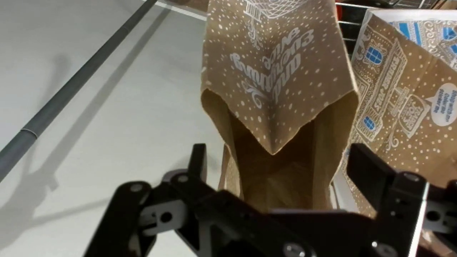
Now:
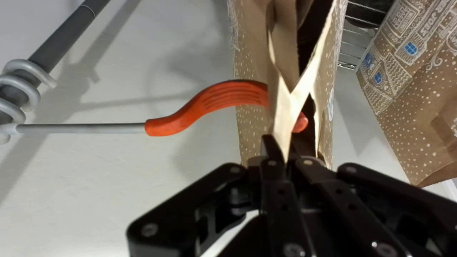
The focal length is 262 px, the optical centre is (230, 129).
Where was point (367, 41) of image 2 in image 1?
hidden
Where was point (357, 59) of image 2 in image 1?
hidden
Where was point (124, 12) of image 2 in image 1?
[94, 105]
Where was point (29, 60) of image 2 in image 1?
out of view
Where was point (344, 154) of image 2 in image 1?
hidden
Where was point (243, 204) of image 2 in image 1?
on the gripper
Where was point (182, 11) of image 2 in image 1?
[155, 91]
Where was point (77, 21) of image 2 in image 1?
[14, 148]
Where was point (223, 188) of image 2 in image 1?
on the gripper
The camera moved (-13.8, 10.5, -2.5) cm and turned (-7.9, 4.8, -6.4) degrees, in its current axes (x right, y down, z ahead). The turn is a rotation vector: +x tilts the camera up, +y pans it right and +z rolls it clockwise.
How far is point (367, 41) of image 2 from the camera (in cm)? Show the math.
In image 1: hidden, so can't triangulate
Estimated depth ≈ 65.3 cm
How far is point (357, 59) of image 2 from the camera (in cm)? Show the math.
In image 1: hidden, so can't triangulate
Estimated depth ≈ 68.4 cm
